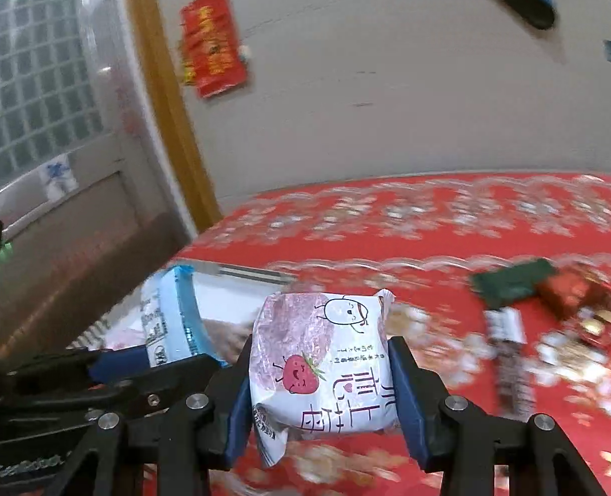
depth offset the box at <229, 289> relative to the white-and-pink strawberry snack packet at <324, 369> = 275 millimetres.
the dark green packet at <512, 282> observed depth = 230 millimetres.
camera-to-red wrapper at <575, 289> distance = 178 millimetres.
